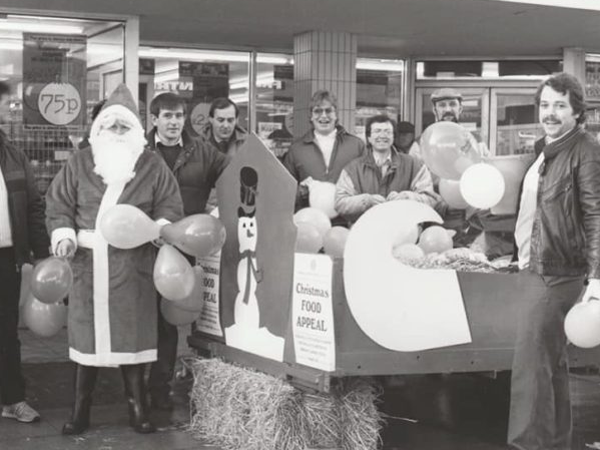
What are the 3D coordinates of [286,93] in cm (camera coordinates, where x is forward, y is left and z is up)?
(1433, 16, 165)

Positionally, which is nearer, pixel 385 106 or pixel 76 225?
pixel 76 225

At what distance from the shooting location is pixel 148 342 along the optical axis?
6842 mm

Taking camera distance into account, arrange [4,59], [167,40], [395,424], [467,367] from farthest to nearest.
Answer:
1. [167,40]
2. [4,59]
3. [395,424]
4. [467,367]

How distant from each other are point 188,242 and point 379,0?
4.84 m

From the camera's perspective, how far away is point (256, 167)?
21.7ft

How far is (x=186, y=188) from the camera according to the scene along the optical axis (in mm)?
7721

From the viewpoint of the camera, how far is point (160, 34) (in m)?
13.1

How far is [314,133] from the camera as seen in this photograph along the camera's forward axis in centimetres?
898

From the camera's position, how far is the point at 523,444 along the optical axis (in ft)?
19.1

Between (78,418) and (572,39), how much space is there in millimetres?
8650

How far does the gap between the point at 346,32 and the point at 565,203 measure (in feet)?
23.9

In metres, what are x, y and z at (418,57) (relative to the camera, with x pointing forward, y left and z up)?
(15.05, -1.56, 2.21)

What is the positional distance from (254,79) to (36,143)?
12.7ft

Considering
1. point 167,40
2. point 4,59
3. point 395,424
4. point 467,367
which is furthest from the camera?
point 167,40

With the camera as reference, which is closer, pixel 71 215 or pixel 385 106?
pixel 71 215

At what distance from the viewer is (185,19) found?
12.0 metres

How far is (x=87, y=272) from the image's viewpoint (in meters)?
6.77

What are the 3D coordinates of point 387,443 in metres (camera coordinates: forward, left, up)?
(6.74, -0.52, -1.29)

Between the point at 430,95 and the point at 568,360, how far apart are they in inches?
366

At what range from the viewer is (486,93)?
15.2m

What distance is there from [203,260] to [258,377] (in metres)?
1.13

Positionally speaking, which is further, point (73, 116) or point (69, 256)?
point (73, 116)
